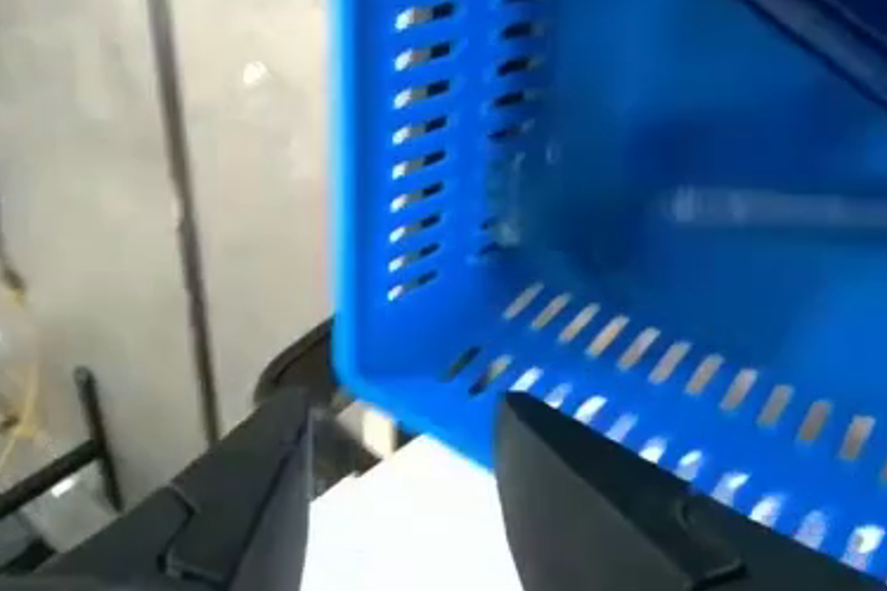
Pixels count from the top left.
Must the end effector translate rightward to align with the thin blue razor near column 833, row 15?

yes

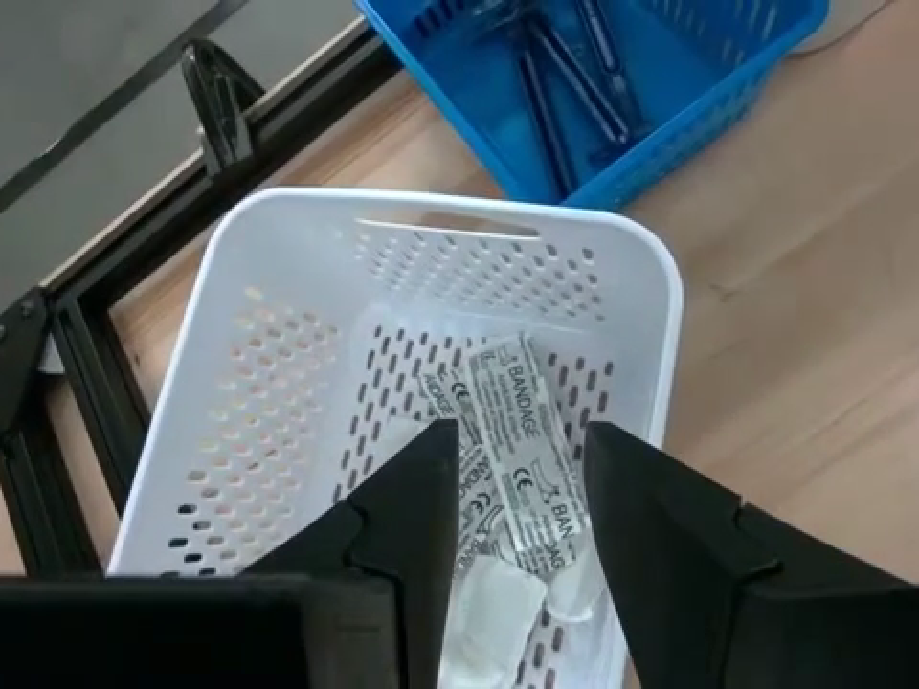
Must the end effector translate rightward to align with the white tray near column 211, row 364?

no

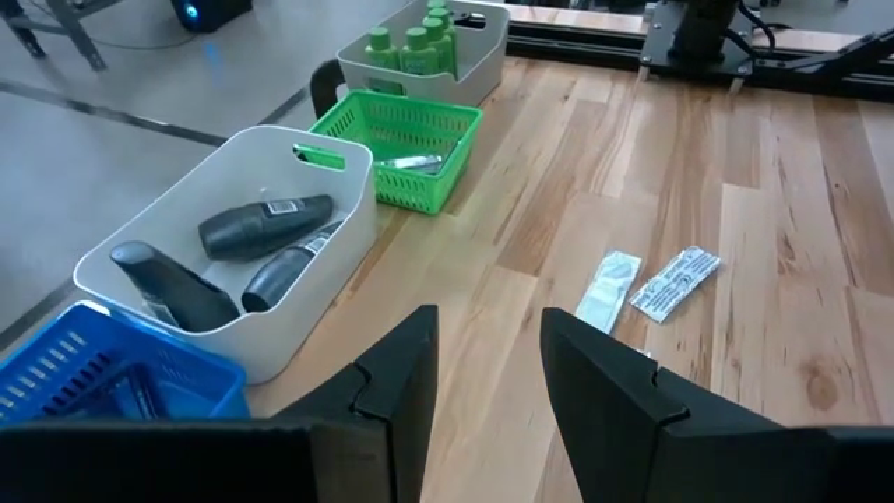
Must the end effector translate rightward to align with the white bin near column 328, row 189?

no

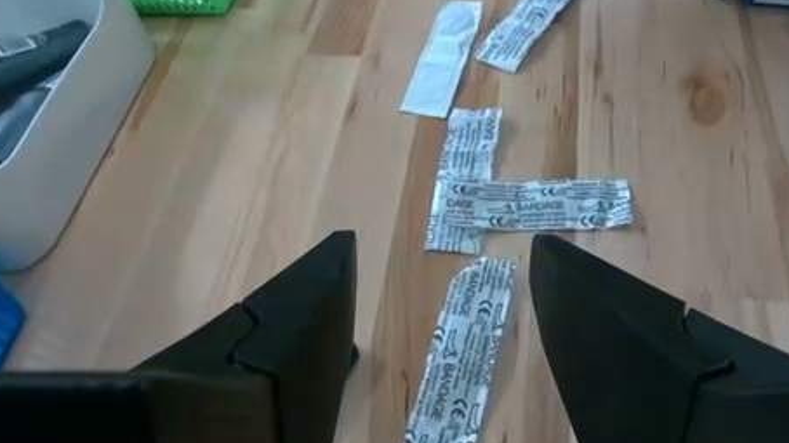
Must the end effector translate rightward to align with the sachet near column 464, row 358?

yes

